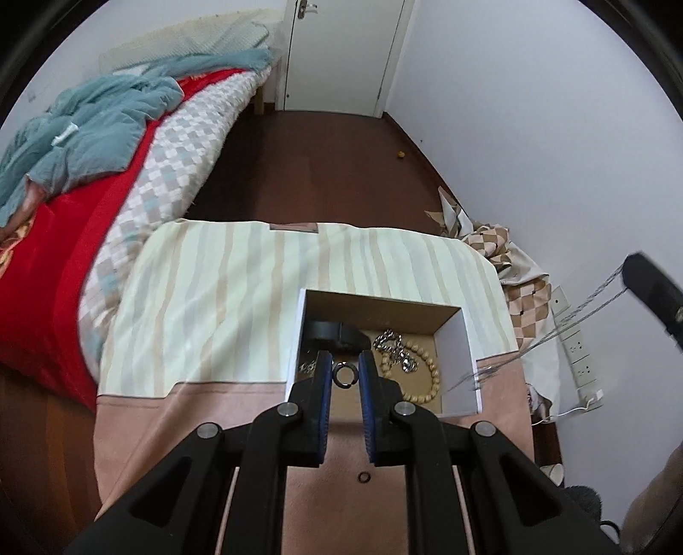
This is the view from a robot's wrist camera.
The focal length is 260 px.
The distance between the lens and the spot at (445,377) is 0.277 meters.
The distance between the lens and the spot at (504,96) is 0.716 meters.
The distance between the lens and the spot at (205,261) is 0.322 meters.
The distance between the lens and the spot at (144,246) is 0.317 meters.
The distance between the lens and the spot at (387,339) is 0.303 meters.
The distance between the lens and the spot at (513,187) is 0.825 meters.
